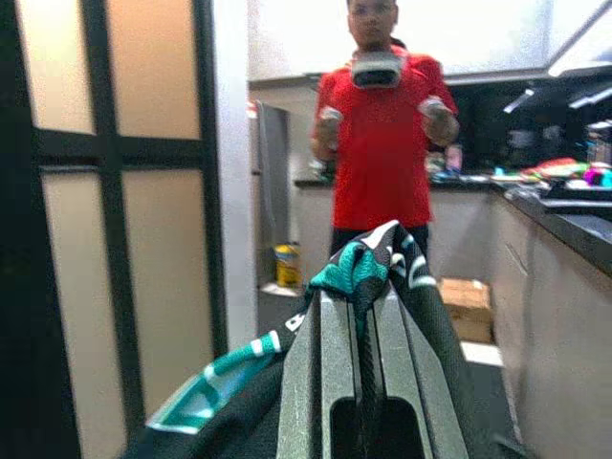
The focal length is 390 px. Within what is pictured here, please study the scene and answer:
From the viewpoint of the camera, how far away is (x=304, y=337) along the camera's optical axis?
3.30 inches

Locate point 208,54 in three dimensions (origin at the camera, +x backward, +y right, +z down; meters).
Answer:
(-1.123, -0.294, -0.498)

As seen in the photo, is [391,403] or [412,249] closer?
[391,403]

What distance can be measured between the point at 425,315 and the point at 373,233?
0.028 metres

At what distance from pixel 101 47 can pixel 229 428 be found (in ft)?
3.221

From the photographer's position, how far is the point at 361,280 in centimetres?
9.5

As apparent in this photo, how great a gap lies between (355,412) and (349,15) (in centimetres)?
130.9

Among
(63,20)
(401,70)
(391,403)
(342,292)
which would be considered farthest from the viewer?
(401,70)

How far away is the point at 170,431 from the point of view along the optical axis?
0.360 feet

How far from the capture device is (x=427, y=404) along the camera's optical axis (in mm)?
70

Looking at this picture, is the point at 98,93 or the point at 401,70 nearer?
the point at 98,93

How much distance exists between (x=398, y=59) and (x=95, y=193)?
2.982 feet

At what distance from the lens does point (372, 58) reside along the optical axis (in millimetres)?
1160

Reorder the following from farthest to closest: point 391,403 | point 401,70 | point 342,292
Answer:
point 401,70 > point 342,292 > point 391,403

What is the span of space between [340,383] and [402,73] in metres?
1.251

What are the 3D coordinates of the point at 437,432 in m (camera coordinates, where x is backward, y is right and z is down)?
(-0.066, 0.022, 0.036)

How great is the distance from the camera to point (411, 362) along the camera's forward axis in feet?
0.250

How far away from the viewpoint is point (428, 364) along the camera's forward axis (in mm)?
77

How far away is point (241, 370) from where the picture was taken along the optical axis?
116 mm

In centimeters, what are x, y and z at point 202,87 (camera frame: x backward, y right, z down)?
(-113.2, -31.5, -40.6)

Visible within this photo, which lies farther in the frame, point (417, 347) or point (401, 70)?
point (401, 70)

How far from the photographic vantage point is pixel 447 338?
0.304ft

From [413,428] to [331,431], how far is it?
1.5 cm
